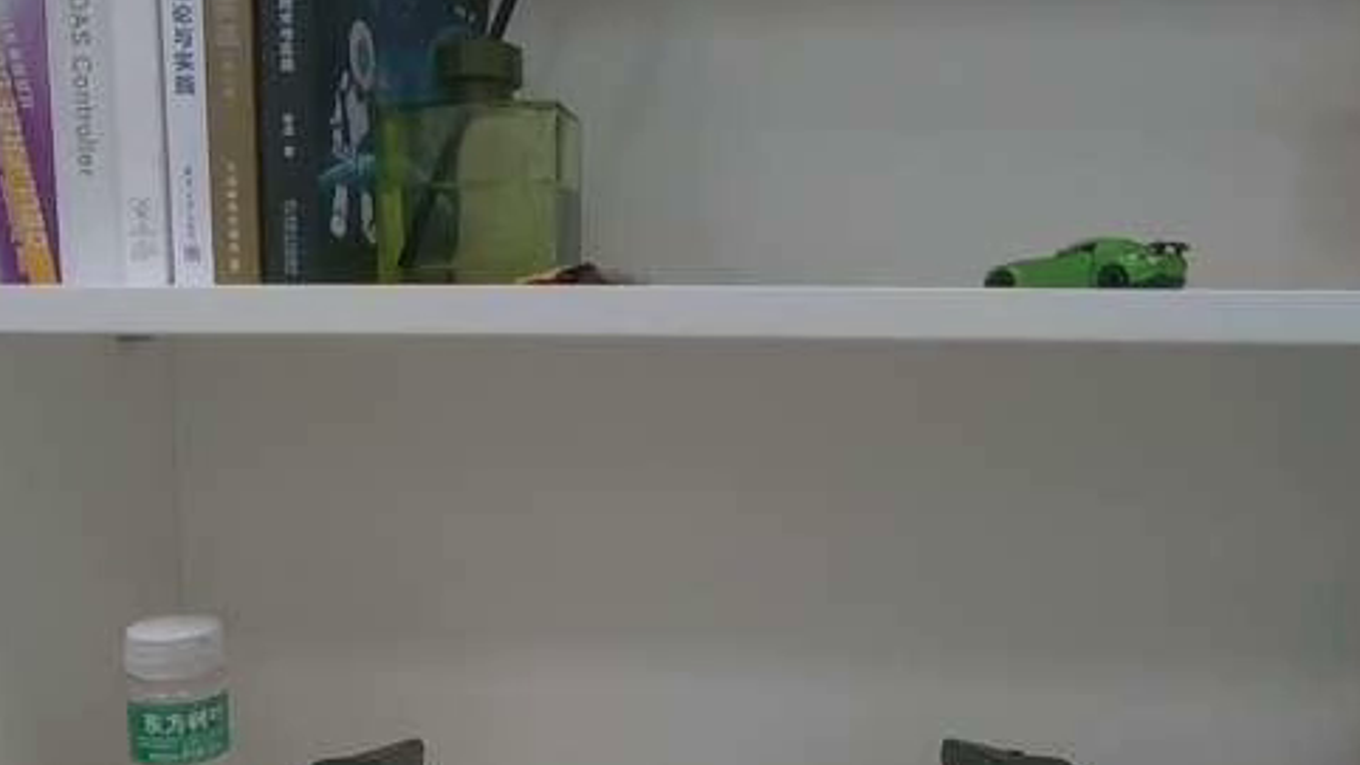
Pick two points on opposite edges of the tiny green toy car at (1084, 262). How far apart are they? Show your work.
True span ~ 6.5 cm
Opposite edges: (1020, 262), (1186, 262)
Span in pixels = 1186 - 1020 = 166 px
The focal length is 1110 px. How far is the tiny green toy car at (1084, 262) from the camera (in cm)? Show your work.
Depth = focal length * true span / span in pixels = 1110 * 6.5 / 166 = 43.5 cm
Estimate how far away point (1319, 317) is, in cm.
38.2
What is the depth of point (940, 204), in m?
0.62
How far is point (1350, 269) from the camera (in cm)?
60.5
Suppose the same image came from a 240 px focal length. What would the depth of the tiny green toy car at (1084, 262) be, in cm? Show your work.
Depth = focal length * true span / span in pixels = 240 * 6.5 / 166 = 9.4 cm
